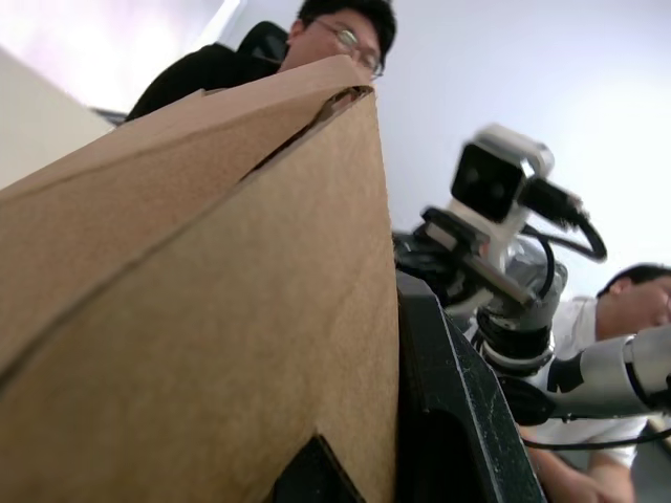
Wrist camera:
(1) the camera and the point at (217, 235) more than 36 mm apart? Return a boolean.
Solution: True
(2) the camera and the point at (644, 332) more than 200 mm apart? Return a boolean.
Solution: True
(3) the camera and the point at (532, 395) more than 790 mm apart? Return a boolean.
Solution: False
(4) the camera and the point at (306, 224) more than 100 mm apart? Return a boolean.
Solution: False
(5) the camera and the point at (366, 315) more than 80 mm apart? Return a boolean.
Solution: False
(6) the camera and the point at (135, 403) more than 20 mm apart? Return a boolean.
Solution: True
